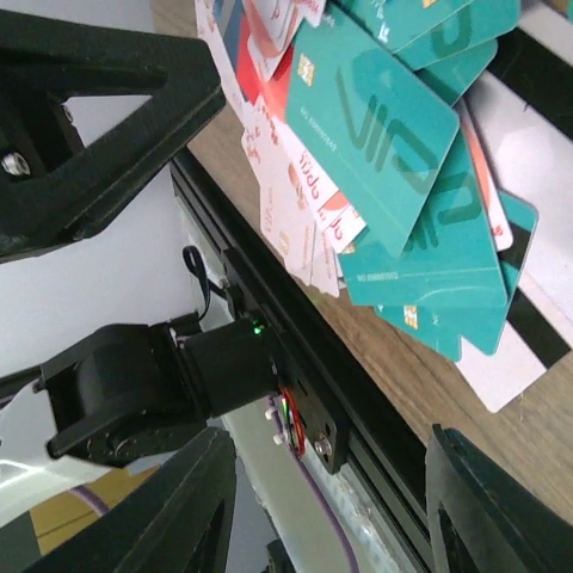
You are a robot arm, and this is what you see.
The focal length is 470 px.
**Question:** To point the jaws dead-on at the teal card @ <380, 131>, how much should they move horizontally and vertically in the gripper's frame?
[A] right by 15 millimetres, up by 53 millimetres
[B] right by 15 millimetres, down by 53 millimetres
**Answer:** [A] right by 15 millimetres, up by 53 millimetres

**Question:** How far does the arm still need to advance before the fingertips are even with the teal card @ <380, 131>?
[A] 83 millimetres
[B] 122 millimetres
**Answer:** [A] 83 millimetres

